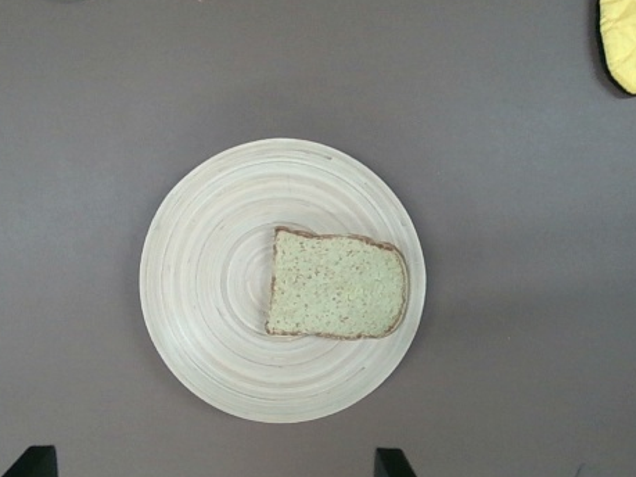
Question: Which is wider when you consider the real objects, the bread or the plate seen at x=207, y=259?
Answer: the plate

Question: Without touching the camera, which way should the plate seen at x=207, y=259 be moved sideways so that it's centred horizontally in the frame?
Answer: right

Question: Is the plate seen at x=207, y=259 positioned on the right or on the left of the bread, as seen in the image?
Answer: left

